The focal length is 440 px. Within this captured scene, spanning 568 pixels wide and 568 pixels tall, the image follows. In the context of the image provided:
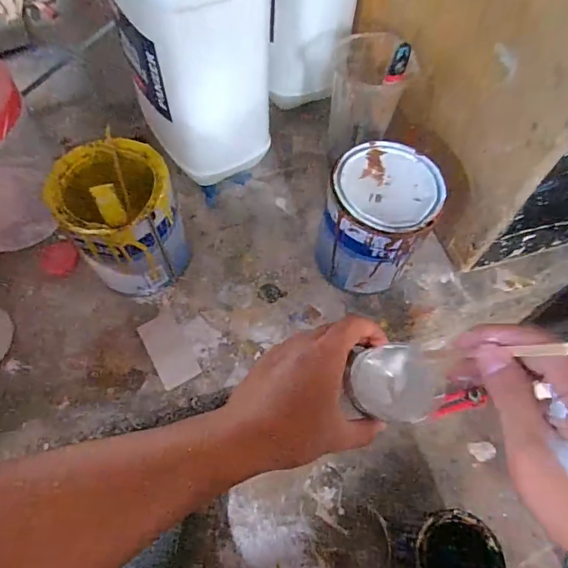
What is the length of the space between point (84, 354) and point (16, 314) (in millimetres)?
86

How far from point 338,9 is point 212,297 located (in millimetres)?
364

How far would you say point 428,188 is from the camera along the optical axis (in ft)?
1.355

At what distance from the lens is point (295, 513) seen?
670mm

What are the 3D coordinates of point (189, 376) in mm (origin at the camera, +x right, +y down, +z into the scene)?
(-96, 95, 450)

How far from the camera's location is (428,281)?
0.508 metres

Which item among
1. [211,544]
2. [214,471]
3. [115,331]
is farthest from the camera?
[211,544]

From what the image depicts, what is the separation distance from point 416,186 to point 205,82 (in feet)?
0.747

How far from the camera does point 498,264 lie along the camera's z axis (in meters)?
0.508

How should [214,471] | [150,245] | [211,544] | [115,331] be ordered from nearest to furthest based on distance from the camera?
[214,471], [150,245], [115,331], [211,544]

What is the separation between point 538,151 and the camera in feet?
1.165

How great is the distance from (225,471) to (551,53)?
38.2cm

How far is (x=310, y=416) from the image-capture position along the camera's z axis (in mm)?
329

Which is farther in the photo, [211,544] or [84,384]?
[211,544]

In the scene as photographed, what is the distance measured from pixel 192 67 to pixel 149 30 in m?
0.046

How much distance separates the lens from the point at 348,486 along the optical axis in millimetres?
688

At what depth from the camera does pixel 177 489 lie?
29.1cm

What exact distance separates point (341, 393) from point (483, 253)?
242 mm

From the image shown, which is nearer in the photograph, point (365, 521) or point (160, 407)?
point (160, 407)

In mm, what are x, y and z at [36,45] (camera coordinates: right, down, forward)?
(-381, -366, 678)

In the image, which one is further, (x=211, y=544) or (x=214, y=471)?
(x=211, y=544)

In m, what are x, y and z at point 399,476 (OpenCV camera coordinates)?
(0.181, 0.302, 0.691)

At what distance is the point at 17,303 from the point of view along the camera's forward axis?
474mm
